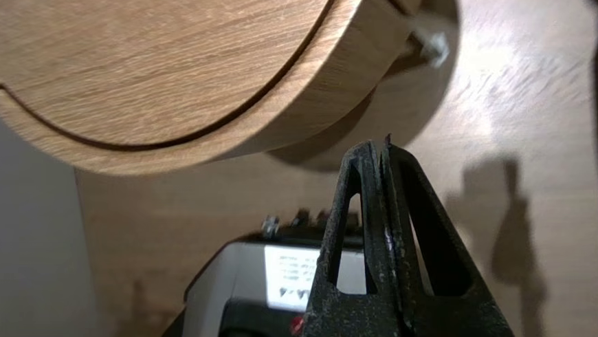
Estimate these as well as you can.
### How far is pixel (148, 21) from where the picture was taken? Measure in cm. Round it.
30 centimeters

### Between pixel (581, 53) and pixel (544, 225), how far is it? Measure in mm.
283 millimeters

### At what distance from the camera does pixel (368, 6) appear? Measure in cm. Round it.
25 centimeters

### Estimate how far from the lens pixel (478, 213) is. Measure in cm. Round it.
74 centimeters

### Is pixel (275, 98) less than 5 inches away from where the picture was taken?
no

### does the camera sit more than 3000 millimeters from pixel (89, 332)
no

